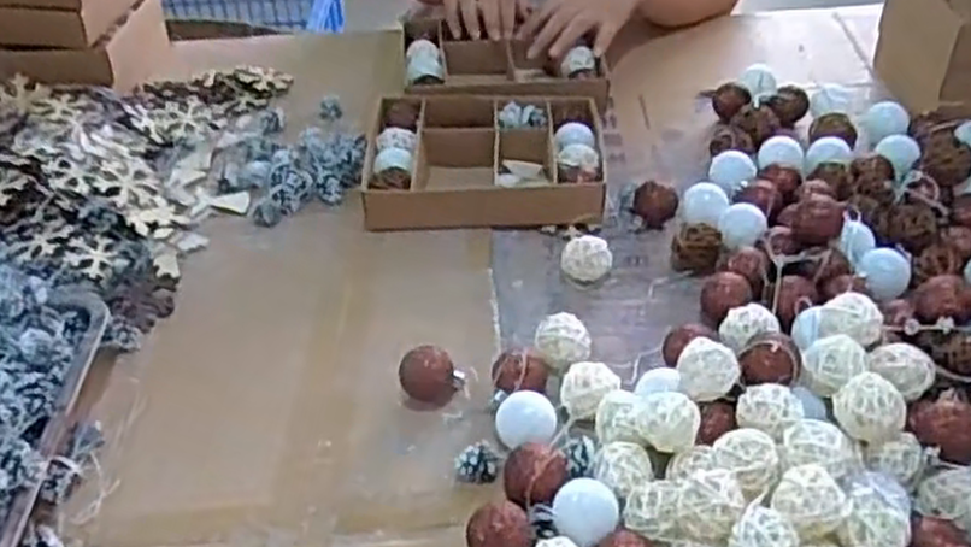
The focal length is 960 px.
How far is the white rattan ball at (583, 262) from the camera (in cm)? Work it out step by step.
Edge pixels: (560, 259), (613, 259)
Physical size ≈ 4.3 cm
Size in the image = 613 - 560 = 53 px
Distance from the camera = focal length × physical size / size in the image = 960 × 4.3 / 53 = 77.9 cm
